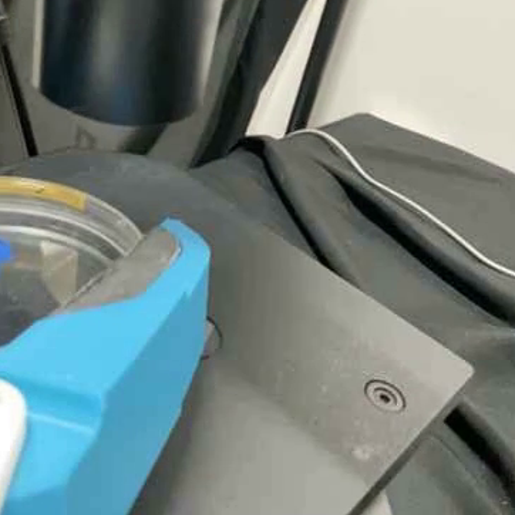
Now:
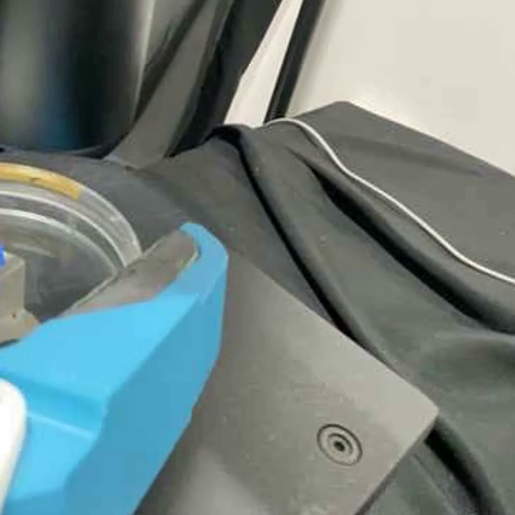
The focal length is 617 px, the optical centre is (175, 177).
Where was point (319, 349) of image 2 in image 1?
[361, 318]
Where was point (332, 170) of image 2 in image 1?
[355, 178]
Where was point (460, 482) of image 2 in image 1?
[492, 470]
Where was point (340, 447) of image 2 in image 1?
[386, 399]
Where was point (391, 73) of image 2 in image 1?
[410, 84]
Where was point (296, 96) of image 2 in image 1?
[317, 107]
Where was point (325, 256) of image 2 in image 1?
[351, 259]
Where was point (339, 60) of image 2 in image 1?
[358, 72]
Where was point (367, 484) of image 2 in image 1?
[412, 429]
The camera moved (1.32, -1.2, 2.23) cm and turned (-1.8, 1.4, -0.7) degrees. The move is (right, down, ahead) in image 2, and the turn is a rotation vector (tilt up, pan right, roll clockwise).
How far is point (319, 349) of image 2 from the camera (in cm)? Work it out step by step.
In image 1: (361, 318)
Lens distortion: small
With the camera's turn undone = (361, 318) rotated by (1.8, -1.4, 0.7) degrees = (342, 299)
Disparity in y = 299 - 349 = -50 px
Pixels from centre = 299 - 177 = 122 px
Depth = (focal length × move down - pixels from centre × move ahead) / disparity = (617 × (-1.2) - 122 × 2.23) / (-50) = (-740.4 - 272.06) / (-50) = -1012.46 / (-50) = 20.2 cm
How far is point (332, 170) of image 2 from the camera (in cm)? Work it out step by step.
In image 1: (355, 178)
Lens distortion: small
With the camera's turn undone = (355, 178) rotated by (1.8, -1.4, 0.7) degrees = (339, 161)
Disparity in y = 161 - 170 = -9 px, too small to triangulate
Depth ≈ 67.3 cm
